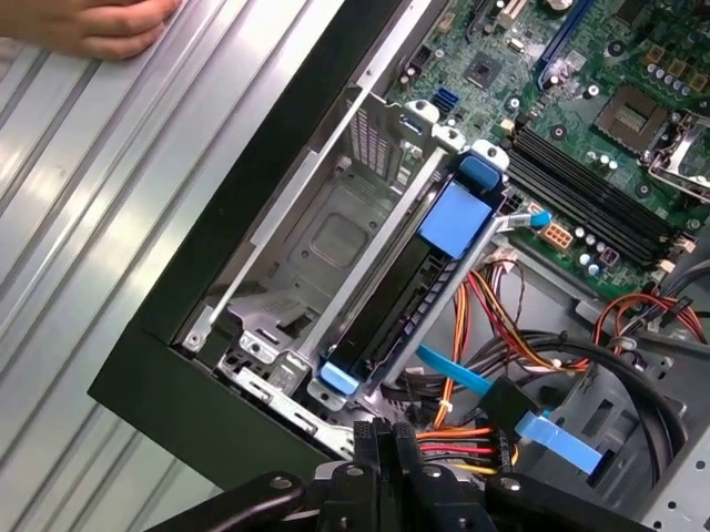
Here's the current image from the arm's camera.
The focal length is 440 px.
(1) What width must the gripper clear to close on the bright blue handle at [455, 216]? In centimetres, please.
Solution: roughly 2.2 cm
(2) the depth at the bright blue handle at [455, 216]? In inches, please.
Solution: roughly 7.3 in
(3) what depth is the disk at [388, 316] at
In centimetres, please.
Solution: roughly 19.0 cm
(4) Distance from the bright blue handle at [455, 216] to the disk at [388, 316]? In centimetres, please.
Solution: roughly 5.1 cm
